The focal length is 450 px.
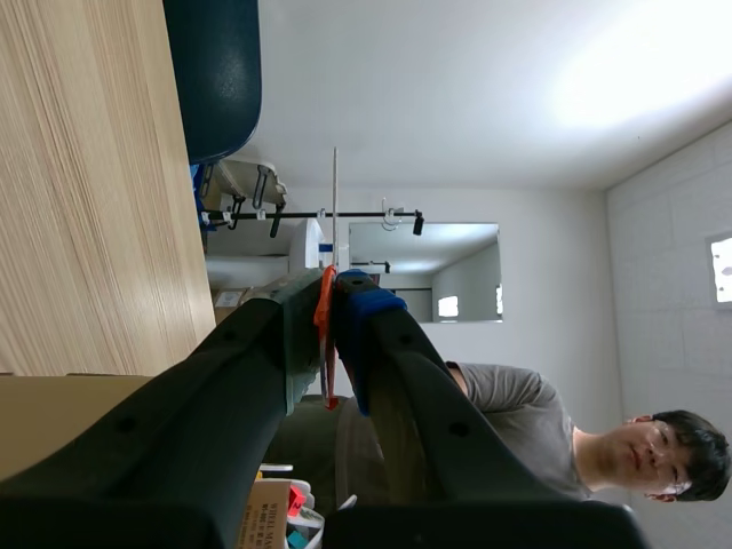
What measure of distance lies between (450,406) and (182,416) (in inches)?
1.54

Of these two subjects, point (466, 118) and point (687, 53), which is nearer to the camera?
point (687, 53)

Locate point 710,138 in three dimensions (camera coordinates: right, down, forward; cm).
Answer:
(142.5, -56.0, 186.2)

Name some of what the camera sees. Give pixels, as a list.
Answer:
- person (538, 418)

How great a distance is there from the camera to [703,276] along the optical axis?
1914 mm

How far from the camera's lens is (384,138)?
195.4cm

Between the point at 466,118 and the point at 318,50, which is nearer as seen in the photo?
the point at 318,50

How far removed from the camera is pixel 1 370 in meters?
0.224

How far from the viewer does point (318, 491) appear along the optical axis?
102.3 centimetres

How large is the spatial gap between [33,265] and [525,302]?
2.550 m

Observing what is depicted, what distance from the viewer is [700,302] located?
6.360 ft

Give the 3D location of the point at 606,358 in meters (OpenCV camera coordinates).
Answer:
(1.331, 0.495, 2.531)

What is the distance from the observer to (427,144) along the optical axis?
6.595ft

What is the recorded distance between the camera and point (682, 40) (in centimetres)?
130.0

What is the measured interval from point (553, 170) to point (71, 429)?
2.487 metres

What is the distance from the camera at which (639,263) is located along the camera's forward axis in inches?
91.70

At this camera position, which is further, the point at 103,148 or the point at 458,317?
the point at 458,317

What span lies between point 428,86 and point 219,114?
3.964 ft
